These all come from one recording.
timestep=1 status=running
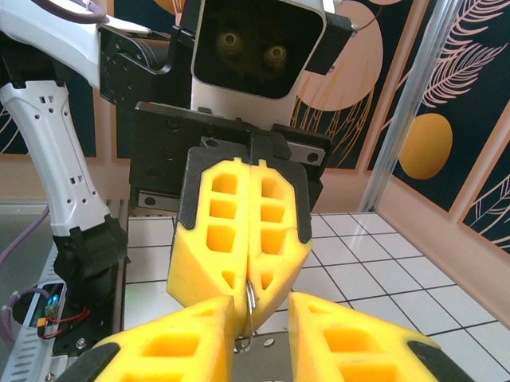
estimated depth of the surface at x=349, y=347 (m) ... 0.072
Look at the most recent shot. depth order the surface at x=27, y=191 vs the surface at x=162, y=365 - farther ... surface at x=27, y=191
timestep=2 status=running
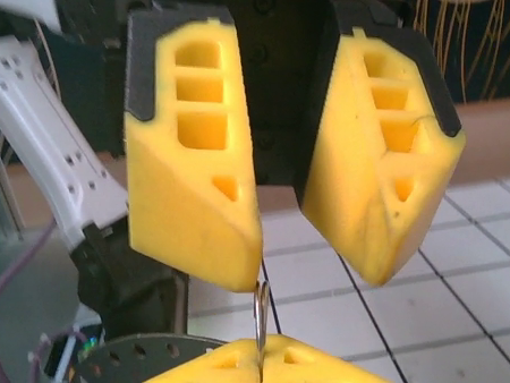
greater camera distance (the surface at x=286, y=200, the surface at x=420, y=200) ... surface at x=286, y=200
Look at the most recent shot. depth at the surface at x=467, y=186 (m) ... 0.718
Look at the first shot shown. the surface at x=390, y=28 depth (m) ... 0.763
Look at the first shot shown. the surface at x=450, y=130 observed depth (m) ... 0.768
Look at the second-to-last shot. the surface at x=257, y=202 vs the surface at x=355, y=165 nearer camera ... surface at x=257, y=202
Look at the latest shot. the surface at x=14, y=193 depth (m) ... 0.711
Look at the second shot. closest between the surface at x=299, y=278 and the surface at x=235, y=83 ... surface at x=235, y=83
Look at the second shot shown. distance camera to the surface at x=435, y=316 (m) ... 0.468
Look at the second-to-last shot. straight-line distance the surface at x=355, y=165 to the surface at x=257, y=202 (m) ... 0.875
